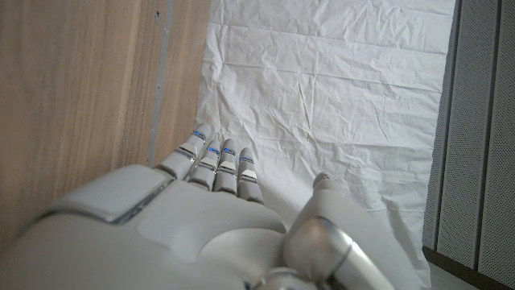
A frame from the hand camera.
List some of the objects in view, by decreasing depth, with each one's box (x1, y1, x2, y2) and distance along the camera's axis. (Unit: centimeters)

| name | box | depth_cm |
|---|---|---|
| gray perforated panel | [422, 0, 461, 250] | 125.1 |
| white cloth sheet | [196, 0, 455, 288] | 59.1 |
| brown wooden panel | [152, 0, 210, 164] | 38.9 |

